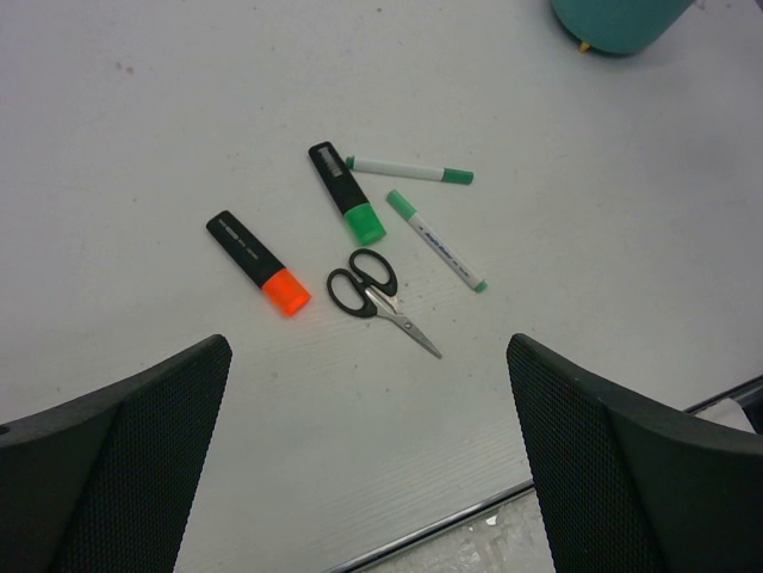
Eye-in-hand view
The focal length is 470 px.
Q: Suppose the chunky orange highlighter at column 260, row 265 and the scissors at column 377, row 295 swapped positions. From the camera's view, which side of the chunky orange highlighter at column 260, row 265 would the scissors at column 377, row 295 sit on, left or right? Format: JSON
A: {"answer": "left"}
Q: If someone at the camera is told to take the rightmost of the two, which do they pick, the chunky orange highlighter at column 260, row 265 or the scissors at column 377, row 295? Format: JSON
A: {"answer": "the scissors"}
